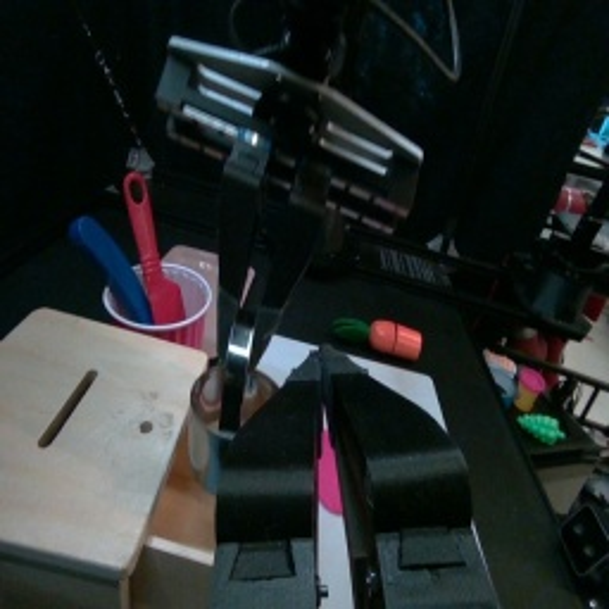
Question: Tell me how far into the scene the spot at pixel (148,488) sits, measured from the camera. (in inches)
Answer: ~8.5 inches

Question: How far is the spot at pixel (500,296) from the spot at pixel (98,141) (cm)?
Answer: ~92.6 centimeters

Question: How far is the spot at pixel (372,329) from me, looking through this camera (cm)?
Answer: ~55.6 centimeters

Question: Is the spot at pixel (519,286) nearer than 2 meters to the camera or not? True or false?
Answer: true

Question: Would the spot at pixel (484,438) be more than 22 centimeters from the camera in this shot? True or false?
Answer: true

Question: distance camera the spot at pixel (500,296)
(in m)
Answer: ~0.895 meters

